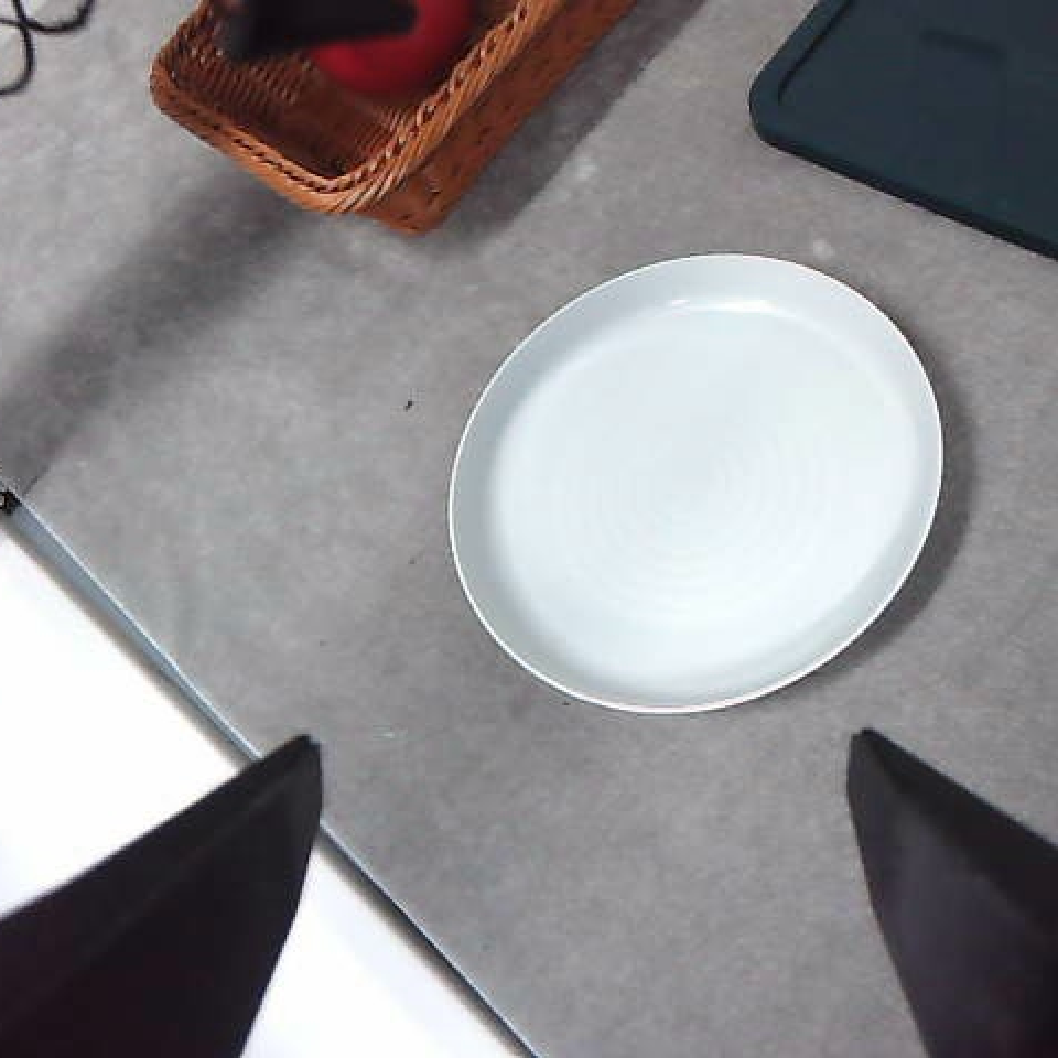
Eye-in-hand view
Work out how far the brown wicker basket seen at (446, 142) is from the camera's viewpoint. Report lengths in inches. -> 17.5in
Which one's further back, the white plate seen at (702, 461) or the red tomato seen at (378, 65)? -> The red tomato
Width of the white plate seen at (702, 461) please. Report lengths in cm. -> 18.4cm
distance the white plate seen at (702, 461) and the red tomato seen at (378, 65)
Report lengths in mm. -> 265mm
